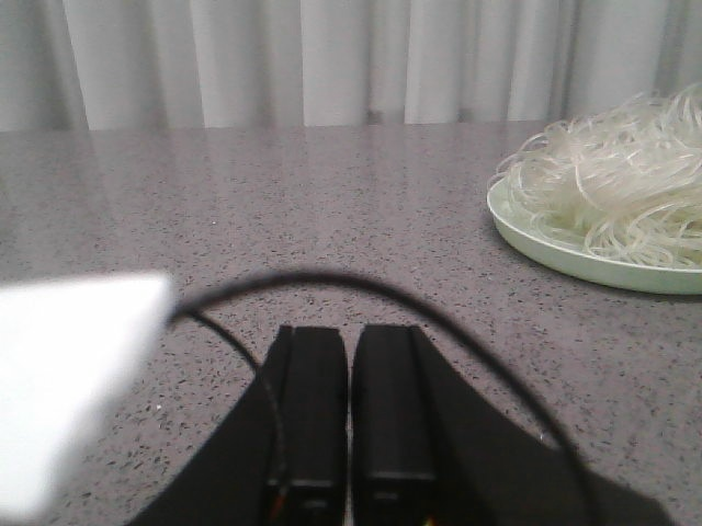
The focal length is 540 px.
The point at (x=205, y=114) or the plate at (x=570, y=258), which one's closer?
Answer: The plate at (x=570, y=258).
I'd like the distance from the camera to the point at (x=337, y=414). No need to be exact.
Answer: Roughly 9 centimetres.
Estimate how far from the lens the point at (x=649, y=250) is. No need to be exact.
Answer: Roughly 29 centimetres.
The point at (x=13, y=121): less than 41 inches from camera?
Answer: Yes.
